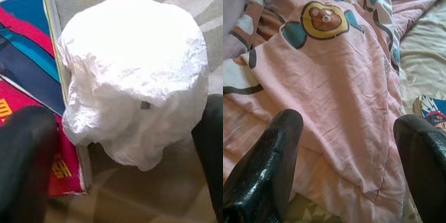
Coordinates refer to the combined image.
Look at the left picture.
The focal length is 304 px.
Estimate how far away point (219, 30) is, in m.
0.100
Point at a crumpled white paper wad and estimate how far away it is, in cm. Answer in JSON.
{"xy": [135, 75], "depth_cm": 7.5}
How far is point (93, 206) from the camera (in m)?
0.123
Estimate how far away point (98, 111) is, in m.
0.084
